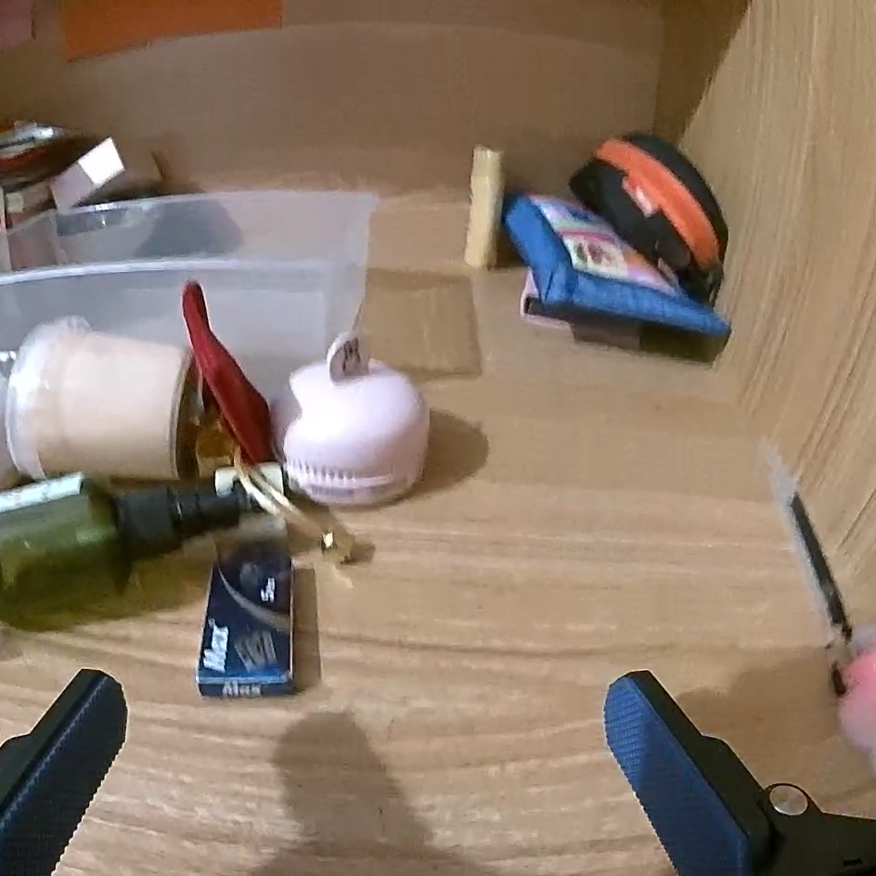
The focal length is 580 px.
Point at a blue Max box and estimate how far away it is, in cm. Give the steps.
Pixel: (251, 629)
Opposite edges: (205, 619), (291, 619)
Span in pixels = 291 - 205 = 86 px
Physical span ≈ 2.6 cm
Depth = focal length × physical span / span in pixels = 580 × 2.6 / 86 = 17.5 cm
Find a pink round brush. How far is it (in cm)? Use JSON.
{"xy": [354, 439], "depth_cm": 19.8}
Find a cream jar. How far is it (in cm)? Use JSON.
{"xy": [103, 411], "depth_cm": 18.8}
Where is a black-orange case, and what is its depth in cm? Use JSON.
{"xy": [650, 198], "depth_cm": 28.0}
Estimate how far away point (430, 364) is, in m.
0.307
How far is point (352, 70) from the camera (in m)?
0.365
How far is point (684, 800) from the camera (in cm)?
7.1
